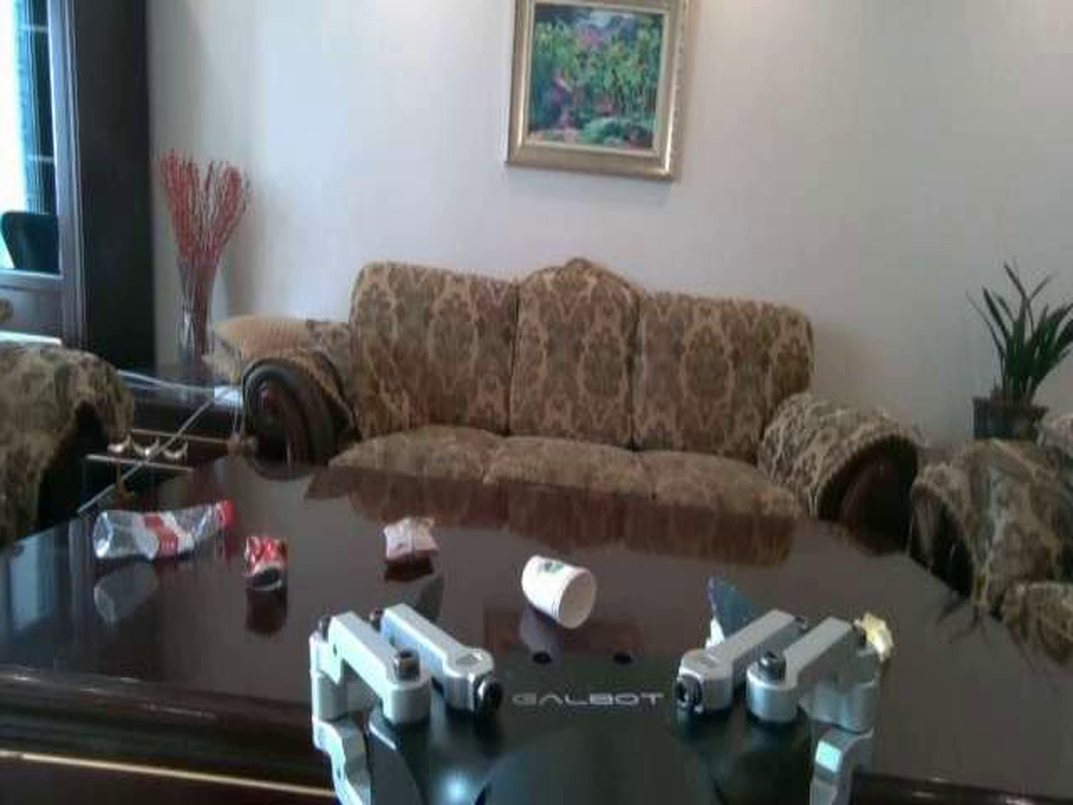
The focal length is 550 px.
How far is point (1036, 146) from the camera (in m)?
2.52
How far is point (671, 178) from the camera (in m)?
2.60
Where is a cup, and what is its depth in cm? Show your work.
Location: (560, 587)
Opposite edges: (521, 581), (592, 603)
Size in pixels = sqrt((592 - 521)^2 + (603 - 581)^2) = 74 px
Actual size: about 11.5 cm
Distance = focal length * actual size / size in pixels = 550 * 11.5 / 74 = 85.5 cm
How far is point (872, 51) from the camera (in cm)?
252.2
